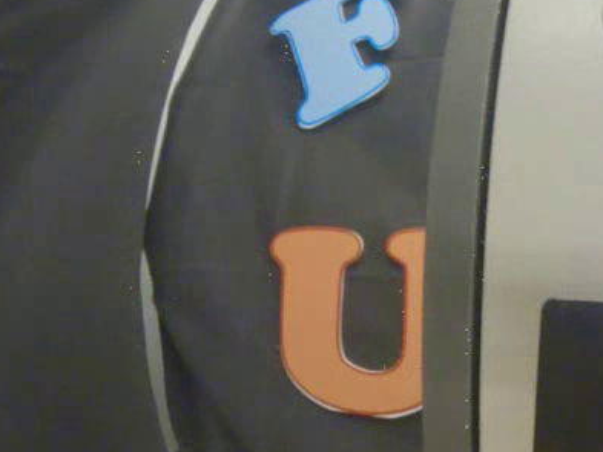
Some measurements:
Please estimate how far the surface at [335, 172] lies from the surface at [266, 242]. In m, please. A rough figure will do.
0.18
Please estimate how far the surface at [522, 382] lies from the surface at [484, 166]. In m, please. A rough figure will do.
0.09
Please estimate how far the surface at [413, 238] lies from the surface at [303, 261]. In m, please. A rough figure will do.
0.20
